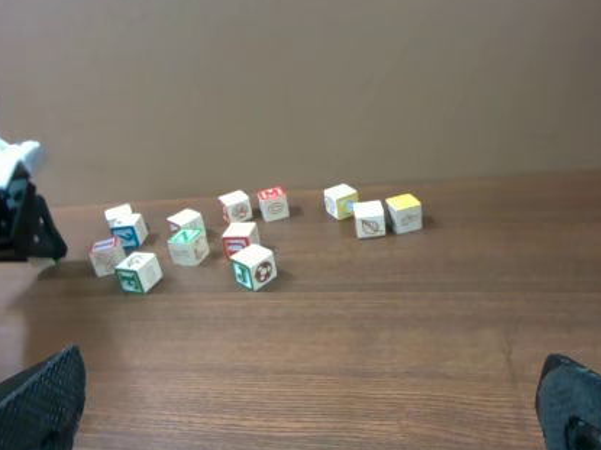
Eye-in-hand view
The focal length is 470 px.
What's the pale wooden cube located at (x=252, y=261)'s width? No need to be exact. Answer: 43 millimeters
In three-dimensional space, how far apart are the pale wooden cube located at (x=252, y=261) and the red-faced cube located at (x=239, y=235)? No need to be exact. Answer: 55 millimeters
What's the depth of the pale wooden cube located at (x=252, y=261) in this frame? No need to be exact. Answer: 442 millimeters
